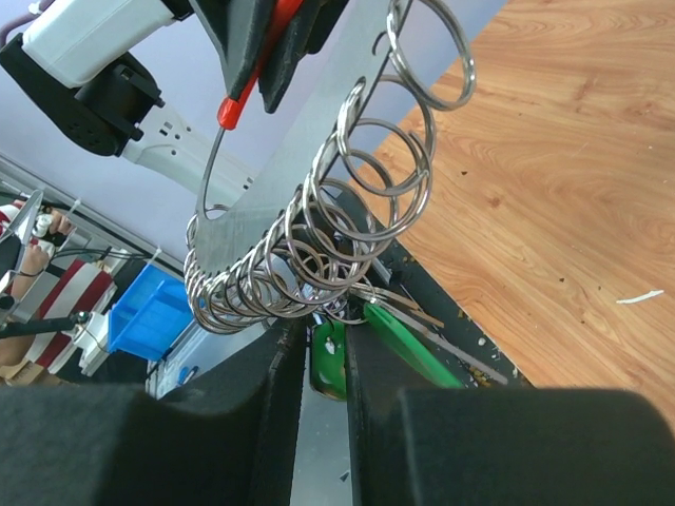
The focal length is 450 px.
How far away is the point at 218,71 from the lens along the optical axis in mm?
759

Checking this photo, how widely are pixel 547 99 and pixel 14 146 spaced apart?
2.607 feet

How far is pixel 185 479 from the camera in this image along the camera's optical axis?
0.046 m

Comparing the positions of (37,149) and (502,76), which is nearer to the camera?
(502,76)

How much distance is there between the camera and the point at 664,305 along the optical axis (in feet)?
1.114

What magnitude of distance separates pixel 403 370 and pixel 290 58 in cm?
9.4

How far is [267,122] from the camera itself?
0.819 metres

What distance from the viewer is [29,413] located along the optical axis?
33mm

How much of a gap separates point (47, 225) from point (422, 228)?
2.024ft

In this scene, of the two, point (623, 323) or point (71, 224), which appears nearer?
point (623, 323)

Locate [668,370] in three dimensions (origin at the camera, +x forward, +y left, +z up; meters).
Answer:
(0.316, -0.235, -0.083)

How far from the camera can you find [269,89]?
0.135 meters

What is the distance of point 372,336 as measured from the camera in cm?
10.9

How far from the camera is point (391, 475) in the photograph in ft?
0.130

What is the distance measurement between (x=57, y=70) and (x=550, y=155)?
49.7cm

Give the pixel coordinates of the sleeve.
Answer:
(239,105)

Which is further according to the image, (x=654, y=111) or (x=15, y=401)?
(x=654, y=111)

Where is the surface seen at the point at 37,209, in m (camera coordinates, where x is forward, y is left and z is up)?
(0.694, 0.460, 0.067)
